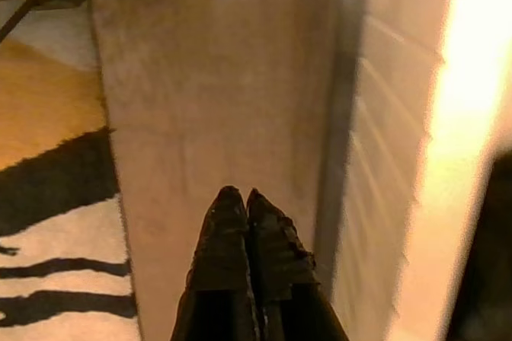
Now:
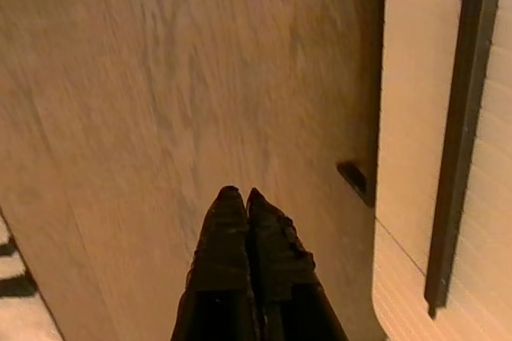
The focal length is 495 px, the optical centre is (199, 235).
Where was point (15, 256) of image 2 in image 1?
[127, 278]
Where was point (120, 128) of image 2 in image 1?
[254, 186]
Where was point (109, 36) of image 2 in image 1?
[268, 103]
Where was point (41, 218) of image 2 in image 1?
[160, 249]
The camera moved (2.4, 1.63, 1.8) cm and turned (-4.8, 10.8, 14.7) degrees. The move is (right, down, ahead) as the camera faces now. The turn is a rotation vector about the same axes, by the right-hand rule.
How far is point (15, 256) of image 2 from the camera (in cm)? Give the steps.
In image 1: (127, 278)
Lens distortion: small
Corrected for the turn = (127, 278) rotated by (4.8, -10.8, -14.7) degrees = (38, 267)
Shift in x = 38 − 15 = 23 px
Pixels from centre = 38 − 199 = -161 px
Depth = (focal length × move right − pixels from centre × move ahead) / shift = (495 × 2.4 − (-161) × 1.8) / 23 = (1188 − (-289.8)) / 23 = 1477.8 / 23 = 64.3 cm
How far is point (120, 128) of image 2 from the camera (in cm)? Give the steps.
In image 1: (254, 186)
Lens distortion: small
Corrected for the turn = (254, 186) rotated by (4.8, -10.8, -14.7) degrees = (142, 144)
Shift in x = 142 − 120 = 22 px
Pixels from centre = 142 − 199 = -57 px
Depth = (focal length × move right − pixels from centre × move ahead) / shift = (495 × 2.4 − (-57) × 1.8) / 22 = (1188 − (-102.6)) / 22 = 1290.6 / 22 = 58.7 cm
